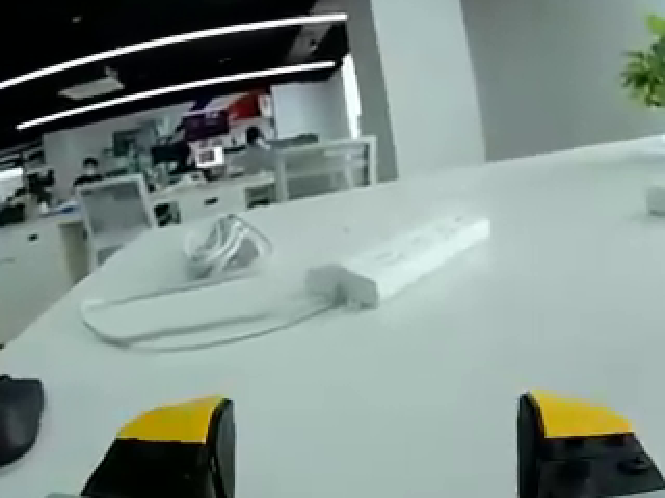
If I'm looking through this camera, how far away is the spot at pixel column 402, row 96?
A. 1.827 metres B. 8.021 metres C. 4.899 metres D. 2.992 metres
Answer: D.
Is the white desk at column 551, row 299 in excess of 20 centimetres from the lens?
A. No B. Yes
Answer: B.
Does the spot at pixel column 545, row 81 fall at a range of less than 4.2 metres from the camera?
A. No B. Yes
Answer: B.
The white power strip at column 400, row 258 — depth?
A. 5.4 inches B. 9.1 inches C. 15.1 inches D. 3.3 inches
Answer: C.
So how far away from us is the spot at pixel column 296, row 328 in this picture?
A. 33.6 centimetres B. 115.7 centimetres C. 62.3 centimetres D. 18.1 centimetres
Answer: A.
